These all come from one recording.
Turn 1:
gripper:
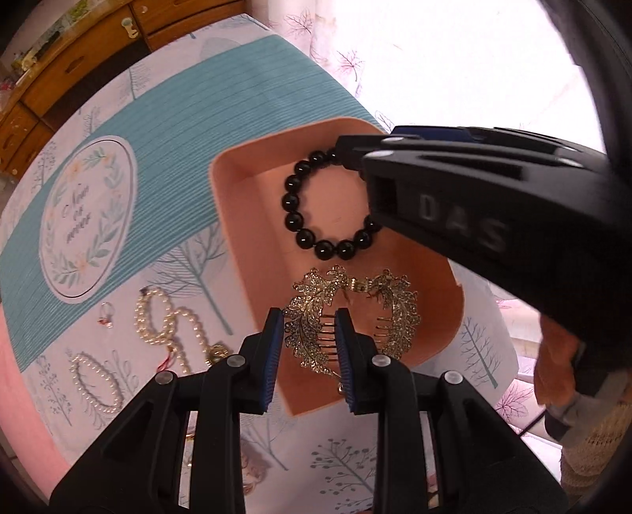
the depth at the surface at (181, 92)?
190 mm.
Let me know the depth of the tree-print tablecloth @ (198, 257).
166 mm.
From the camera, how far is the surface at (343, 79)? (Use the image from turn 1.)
422 mm.
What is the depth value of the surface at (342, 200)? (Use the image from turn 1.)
172 mm.
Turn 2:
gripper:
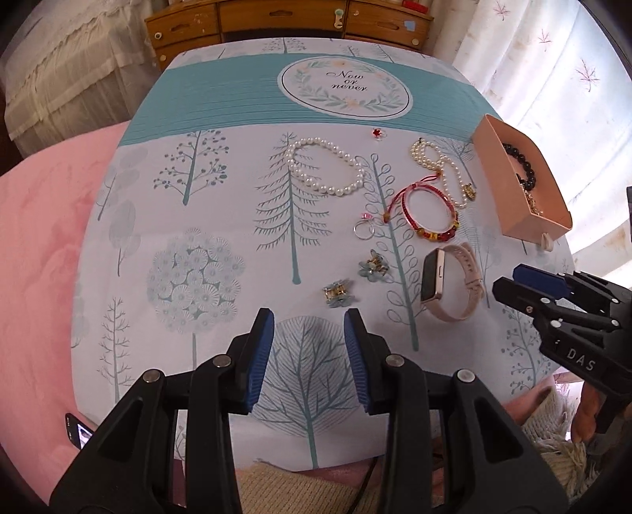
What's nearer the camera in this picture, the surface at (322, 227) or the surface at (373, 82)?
The surface at (322, 227).
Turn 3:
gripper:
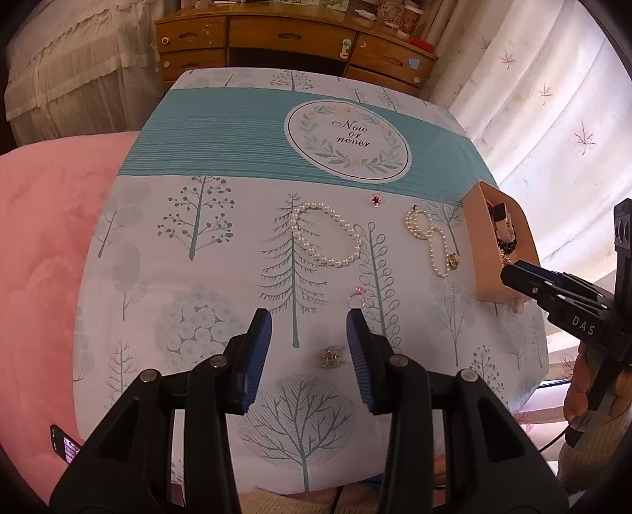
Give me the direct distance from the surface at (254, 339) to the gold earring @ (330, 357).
116 mm.
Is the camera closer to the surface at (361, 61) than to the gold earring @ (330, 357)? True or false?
False.
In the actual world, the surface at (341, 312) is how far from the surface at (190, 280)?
141 mm.
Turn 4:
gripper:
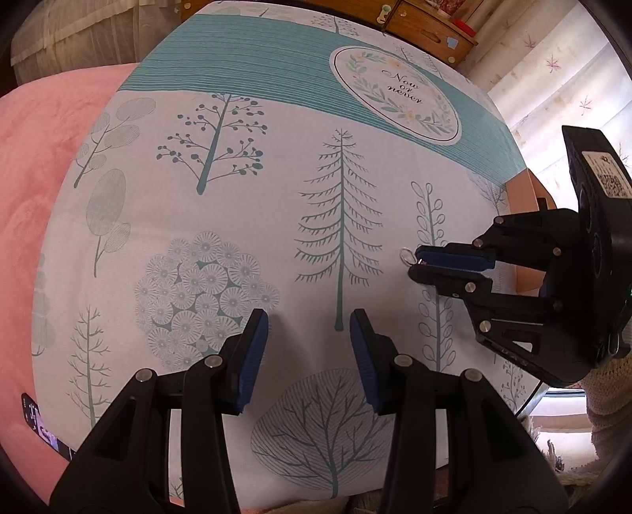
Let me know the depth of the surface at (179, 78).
167 mm.
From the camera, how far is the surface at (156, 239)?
128 mm.
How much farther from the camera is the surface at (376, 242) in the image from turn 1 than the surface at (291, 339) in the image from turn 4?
31 mm.
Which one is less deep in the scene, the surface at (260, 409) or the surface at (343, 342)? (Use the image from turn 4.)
The surface at (260, 409).
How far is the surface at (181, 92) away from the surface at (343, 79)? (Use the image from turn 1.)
367 mm.
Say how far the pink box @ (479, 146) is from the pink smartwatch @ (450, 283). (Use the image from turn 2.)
212 mm.
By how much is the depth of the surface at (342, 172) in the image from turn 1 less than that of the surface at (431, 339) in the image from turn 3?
40 mm.
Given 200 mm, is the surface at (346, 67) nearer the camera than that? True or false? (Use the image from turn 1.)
False.
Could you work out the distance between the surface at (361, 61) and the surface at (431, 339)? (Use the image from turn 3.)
986 mm.
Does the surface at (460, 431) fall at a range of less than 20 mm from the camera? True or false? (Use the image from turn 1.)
False.
